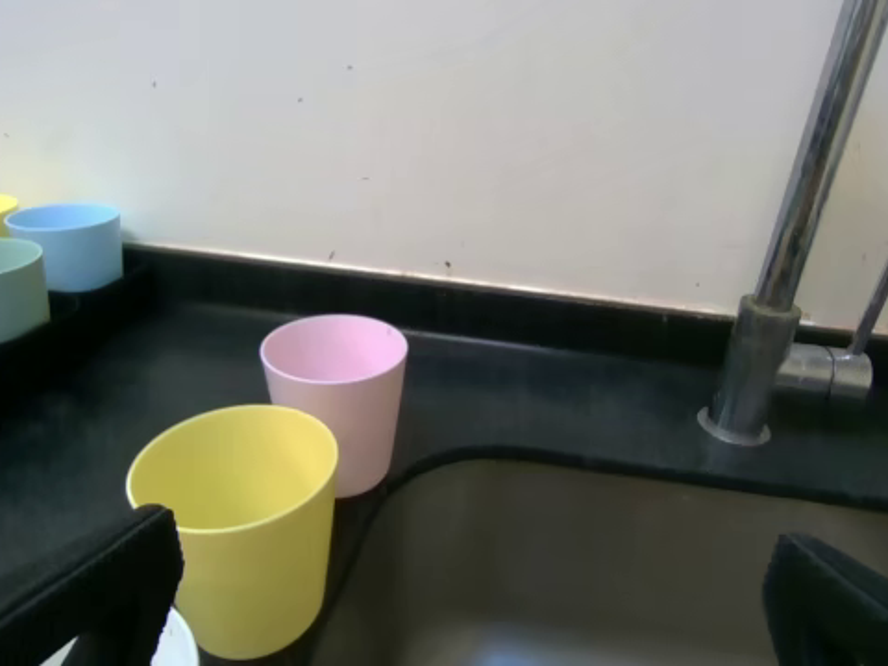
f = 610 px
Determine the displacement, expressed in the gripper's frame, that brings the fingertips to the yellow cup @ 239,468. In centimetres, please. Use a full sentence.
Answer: Move the gripper 10.8 centimeters to the left, 10.7 centimeters down and 13.8 centimeters forward.
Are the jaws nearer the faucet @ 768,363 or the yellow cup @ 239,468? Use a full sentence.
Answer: For the faucet @ 768,363 versus the yellow cup @ 239,468, the item nearer the tool tip is the yellow cup.
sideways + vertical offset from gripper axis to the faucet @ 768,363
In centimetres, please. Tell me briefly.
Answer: It's 18.3 centimeters to the right and 12.2 centimeters down.
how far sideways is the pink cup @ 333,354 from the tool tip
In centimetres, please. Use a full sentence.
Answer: Laterally, the pink cup @ 333,354 lies away from the gripper tips by 8.5 centimeters to the left.
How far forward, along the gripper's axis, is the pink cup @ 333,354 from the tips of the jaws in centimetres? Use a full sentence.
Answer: In the pointing direction, the distance still to close between the jaws and the pink cup @ 333,354 is 23.3 centimeters.
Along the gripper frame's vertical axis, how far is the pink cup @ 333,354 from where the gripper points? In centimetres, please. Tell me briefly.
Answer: Move the gripper 10.2 centimeters down.
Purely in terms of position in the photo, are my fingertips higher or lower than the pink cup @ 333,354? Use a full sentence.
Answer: The fingertips are lower in the photo.
